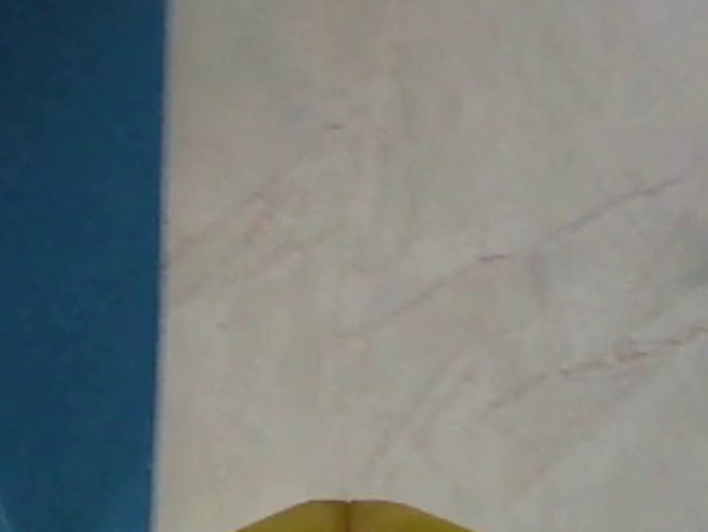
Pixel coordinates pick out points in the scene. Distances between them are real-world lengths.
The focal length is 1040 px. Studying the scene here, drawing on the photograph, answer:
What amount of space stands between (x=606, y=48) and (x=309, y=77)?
0.063m

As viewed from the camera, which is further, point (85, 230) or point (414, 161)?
point (414, 161)

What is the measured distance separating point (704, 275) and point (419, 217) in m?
0.086

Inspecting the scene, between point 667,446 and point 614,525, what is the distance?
0.020 m

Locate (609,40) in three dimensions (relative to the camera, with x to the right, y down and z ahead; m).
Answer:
(0.040, -0.035, 0.161)

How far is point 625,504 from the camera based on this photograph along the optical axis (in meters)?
0.197

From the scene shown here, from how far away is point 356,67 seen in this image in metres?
0.124

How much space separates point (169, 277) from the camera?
0.111m

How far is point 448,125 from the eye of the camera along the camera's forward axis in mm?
138

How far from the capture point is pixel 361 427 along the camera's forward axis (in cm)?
13.9

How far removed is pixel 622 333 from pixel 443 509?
0.162ft

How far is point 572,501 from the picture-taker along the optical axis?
18.3cm

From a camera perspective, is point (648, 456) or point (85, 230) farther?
point (648, 456)

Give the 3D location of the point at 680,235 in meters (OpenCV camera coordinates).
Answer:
(0.060, -0.006, 0.191)

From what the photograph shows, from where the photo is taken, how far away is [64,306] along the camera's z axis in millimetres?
101

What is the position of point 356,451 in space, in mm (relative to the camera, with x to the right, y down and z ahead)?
(0, 24, 139)

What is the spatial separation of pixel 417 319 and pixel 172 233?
1.72 inches

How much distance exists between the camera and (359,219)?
0.426ft

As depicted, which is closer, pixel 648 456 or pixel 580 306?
pixel 580 306

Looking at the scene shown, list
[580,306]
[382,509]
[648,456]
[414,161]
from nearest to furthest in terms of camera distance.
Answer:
[382,509], [414,161], [580,306], [648,456]

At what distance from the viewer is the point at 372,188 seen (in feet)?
0.428

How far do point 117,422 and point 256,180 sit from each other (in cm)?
3.0

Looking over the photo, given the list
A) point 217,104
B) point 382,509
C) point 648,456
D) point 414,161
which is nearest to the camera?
point 382,509
